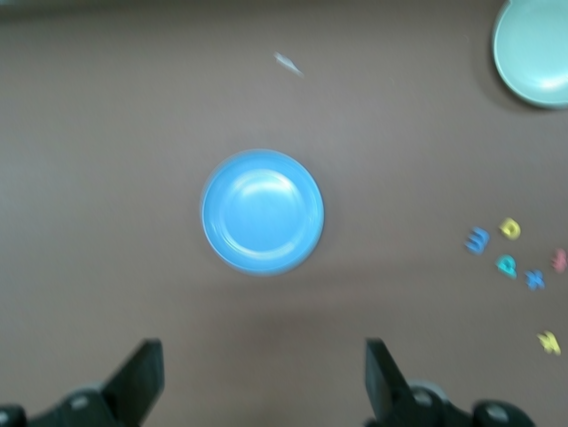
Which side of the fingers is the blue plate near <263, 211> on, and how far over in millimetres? Left 30 mm
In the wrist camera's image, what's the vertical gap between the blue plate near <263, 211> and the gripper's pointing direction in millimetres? Up 36 mm
